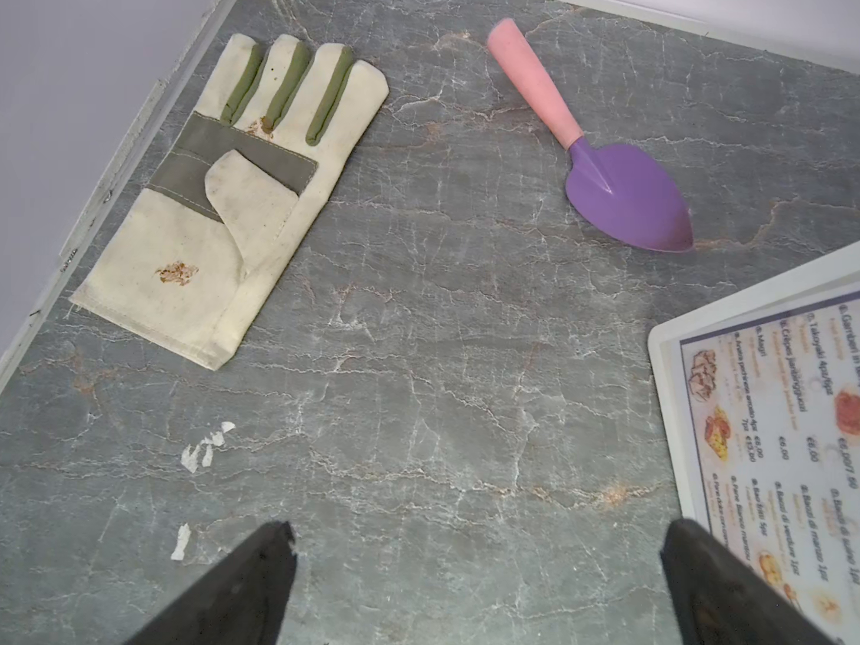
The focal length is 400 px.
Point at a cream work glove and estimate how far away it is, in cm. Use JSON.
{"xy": [183, 277], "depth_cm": 29.3}
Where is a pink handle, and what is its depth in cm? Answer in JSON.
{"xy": [508, 46], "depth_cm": 30.1}
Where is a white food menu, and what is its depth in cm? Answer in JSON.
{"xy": [854, 410], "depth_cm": 14.9}
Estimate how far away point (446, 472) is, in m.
0.257
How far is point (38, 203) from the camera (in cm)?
31.6
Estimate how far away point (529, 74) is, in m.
0.301
